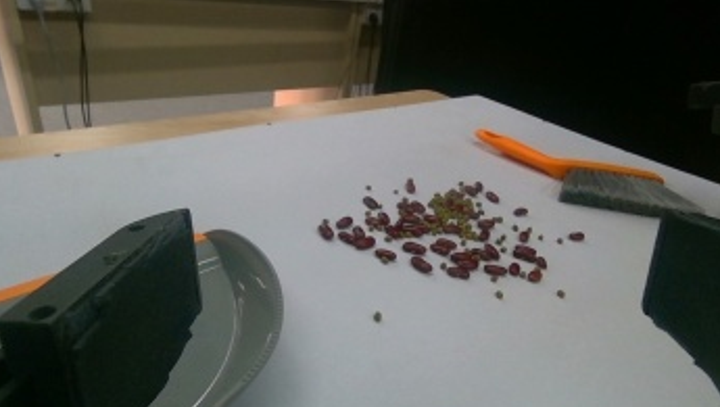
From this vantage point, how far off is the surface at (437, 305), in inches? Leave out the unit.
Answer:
10.7
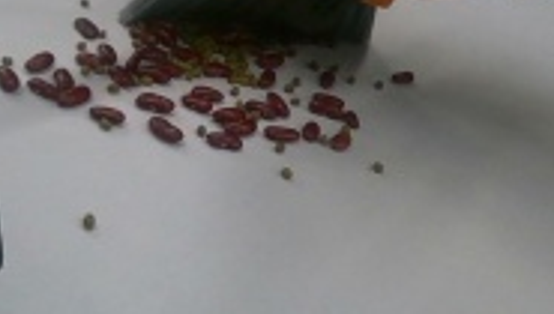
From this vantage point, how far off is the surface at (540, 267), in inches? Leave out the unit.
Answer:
10.6
